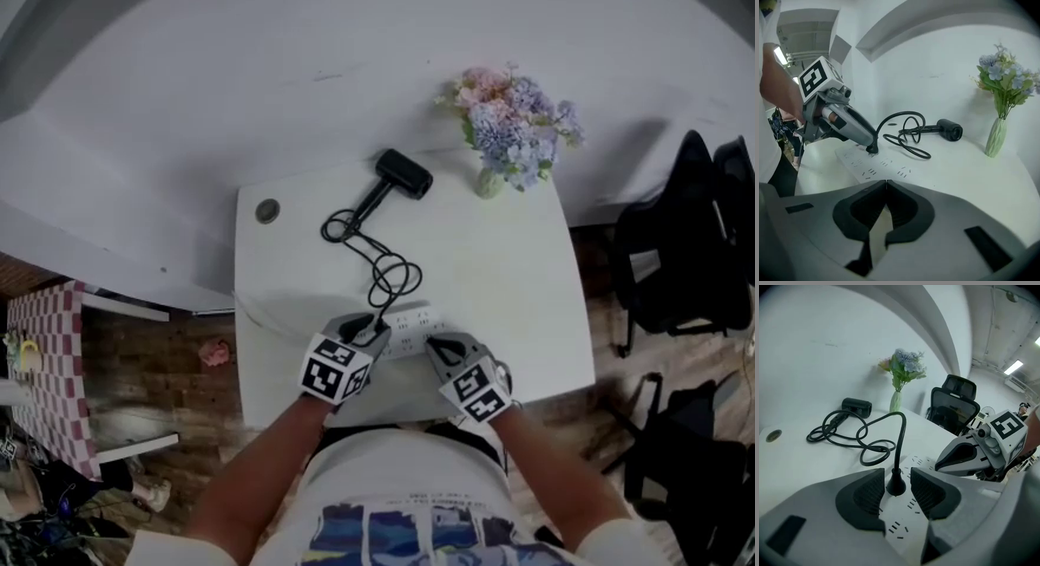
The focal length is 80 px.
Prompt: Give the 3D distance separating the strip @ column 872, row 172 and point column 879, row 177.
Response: Approximately 1.5 cm.

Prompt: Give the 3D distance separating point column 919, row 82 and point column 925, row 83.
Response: Approximately 3.9 cm.

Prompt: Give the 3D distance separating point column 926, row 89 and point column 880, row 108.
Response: Approximately 45.4 cm.

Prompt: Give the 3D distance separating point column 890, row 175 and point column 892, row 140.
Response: Approximately 20.5 cm.

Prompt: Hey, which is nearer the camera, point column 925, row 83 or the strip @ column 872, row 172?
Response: The strip @ column 872, row 172.

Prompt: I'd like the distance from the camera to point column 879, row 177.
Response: Approximately 13.2 cm.

